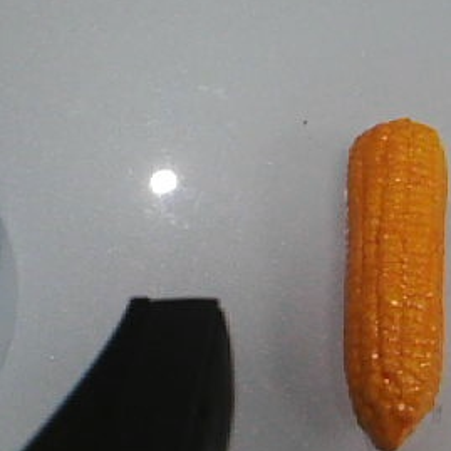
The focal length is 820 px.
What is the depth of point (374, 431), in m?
0.294
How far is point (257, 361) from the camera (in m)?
0.343
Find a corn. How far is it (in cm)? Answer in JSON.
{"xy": [396, 176], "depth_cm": 34.2}
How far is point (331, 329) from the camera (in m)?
0.350
